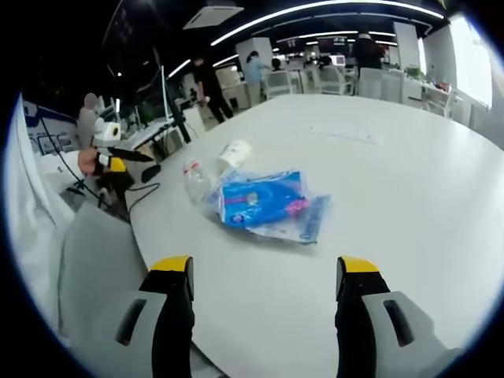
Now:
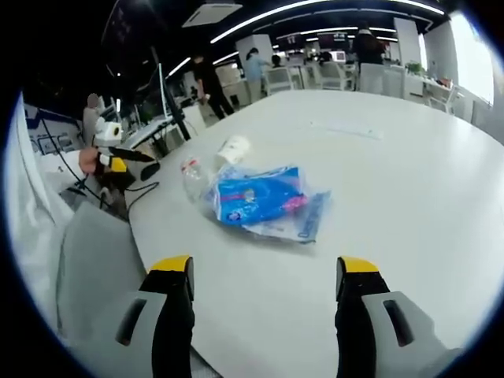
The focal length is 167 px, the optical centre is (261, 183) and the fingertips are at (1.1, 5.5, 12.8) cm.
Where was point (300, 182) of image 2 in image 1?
[302, 186]
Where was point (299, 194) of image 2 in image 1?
[301, 197]
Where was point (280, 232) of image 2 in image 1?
[283, 234]
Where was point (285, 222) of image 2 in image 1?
[287, 224]
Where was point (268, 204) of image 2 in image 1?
[270, 206]
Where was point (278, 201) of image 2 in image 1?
[280, 204]
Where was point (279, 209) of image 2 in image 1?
[281, 211]
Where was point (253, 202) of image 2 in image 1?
[256, 205]
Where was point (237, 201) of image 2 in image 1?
[240, 203]
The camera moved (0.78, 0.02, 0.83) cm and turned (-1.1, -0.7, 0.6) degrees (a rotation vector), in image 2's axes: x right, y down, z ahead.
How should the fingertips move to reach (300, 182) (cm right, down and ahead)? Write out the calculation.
Same point in image 1: (302, 186)
Lens distortion: small
Without the rotation = (302, 186) rotated by (1.1, 0.7, -0.6) degrees = (304, 182)
Shift in x = 304 - 300 = 4 px, too small to triangulate
Depth ≈ 25.4 cm
Right of the camera ≈ 6.1 cm
Down from the camera ≈ -0.1 cm
From the fingertips = (right, down, depth) - fingertips = (6.1, -0.1, 25.4) - (1.1, 5.5, 12.8) = (5.0, -5.6, 12.6) cm
Would the fingertips close on that exact spot? no
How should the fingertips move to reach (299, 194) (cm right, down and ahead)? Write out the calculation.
Same point in image 1: (301, 197)
Lens distortion: small
Without the rotation = (301, 197) rotated by (1.1, 0.7, -0.6) degrees = (303, 193)
Shift in x = 303 - 299 = 4 px, too small to triangulate
Depth ≈ 24.7 cm
Right of the camera ≈ 5.8 cm
Down from the camera ≈ 1.6 cm
From the fingertips = (right, down, depth) - fingertips = (5.8, 1.6, 24.7) - (1.1, 5.5, 12.8) = (4.7, -3.9, 11.9) cm
Would the fingertips close on that exact spot? no
